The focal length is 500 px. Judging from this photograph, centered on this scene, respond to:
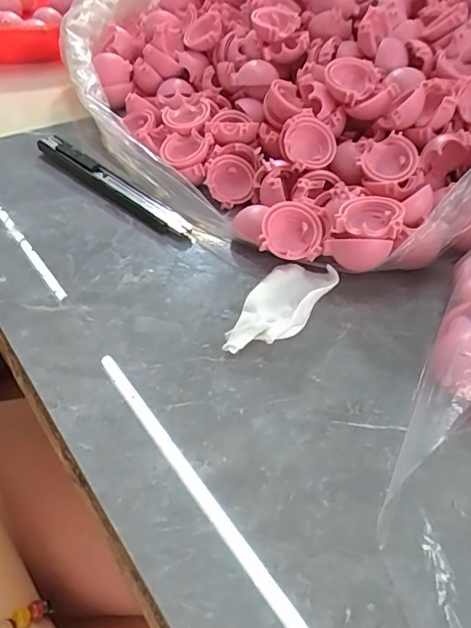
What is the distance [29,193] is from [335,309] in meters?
0.191

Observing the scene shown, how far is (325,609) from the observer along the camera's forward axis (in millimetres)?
149

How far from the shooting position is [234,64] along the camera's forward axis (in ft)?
1.088

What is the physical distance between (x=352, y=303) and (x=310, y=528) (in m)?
0.114

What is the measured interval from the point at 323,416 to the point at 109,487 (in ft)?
0.275

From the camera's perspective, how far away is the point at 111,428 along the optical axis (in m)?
0.189

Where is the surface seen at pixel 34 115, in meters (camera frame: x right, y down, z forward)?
(-0.151, -0.149, 0.377)

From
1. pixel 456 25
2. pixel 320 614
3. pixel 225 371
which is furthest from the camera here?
pixel 456 25

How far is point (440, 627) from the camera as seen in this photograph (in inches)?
5.76

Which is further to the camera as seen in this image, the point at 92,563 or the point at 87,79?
the point at 87,79

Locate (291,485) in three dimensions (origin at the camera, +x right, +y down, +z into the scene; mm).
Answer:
(20, 60, 176)

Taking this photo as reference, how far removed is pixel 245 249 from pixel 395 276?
0.079 metres

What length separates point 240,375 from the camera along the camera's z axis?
0.209 meters

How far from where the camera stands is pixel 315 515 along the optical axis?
6.65 inches

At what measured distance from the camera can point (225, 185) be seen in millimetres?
295

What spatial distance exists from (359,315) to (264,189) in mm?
86

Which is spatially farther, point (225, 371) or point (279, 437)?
point (225, 371)

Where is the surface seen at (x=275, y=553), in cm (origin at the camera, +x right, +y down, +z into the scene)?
(1.3, 7.6, 15.9)

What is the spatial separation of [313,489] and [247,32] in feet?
0.968

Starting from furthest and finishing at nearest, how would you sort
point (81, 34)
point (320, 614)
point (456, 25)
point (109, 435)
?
point (81, 34) > point (456, 25) > point (109, 435) > point (320, 614)

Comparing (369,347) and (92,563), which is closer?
(369,347)

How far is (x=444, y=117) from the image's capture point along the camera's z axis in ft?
0.911

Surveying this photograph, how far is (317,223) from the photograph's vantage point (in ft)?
0.814
